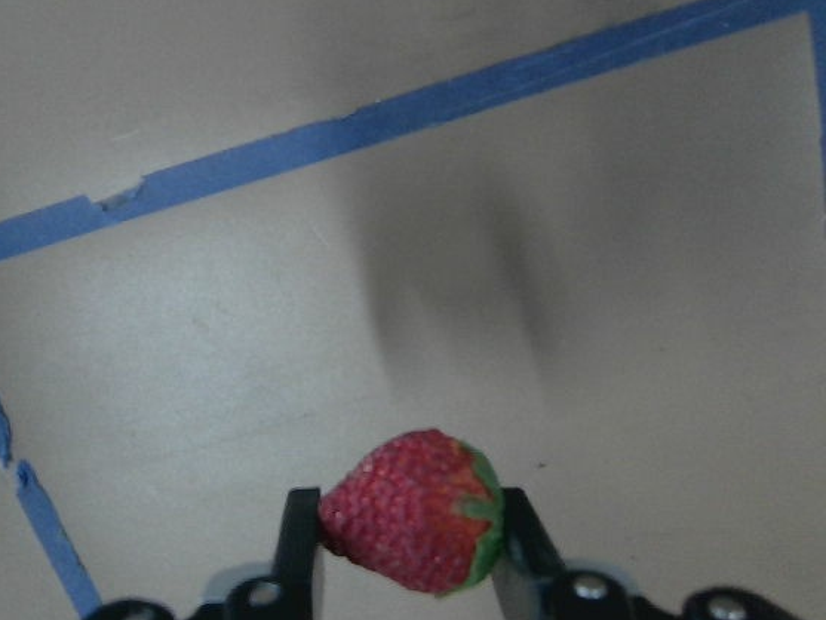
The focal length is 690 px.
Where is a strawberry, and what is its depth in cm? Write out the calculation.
Location: (415, 516)
Opposite edges: (349, 474), (500, 545)
Size in pixels = √((500 - 349)² + (545 - 474)²) = 167 px
Actual size ≈ 3.2 cm
Depth = focal length · actual size / size in pixels = 690 · 3.2 / 167 = 13.2 cm
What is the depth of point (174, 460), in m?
0.207
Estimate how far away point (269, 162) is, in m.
0.180
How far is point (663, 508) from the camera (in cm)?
20.7
